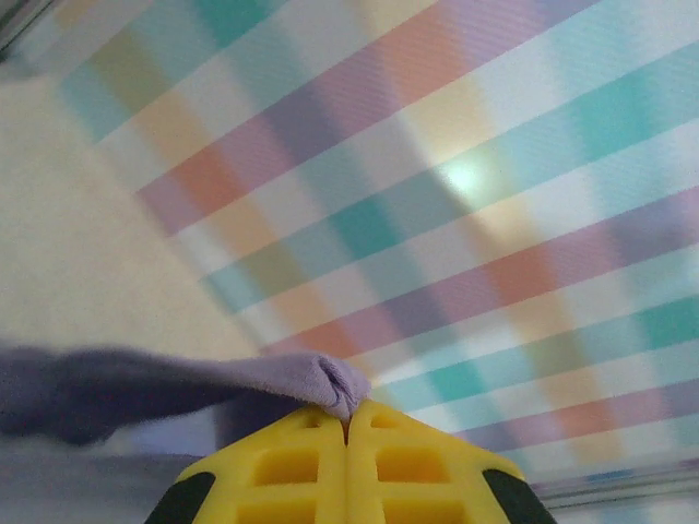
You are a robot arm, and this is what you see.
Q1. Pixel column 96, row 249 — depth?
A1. Around 57.2 cm

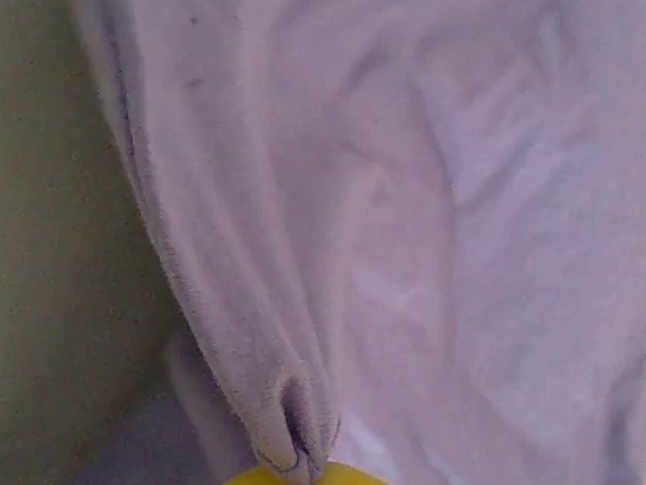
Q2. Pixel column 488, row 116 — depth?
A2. Around 31.2 cm

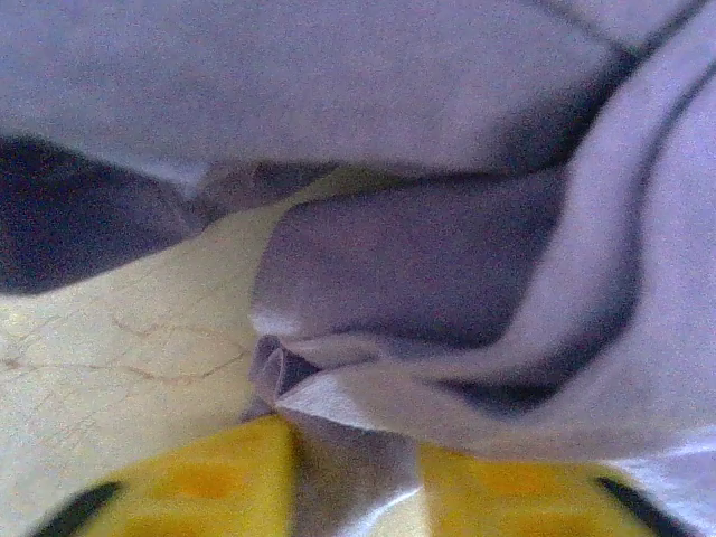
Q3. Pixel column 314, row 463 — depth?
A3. Around 9.4 cm

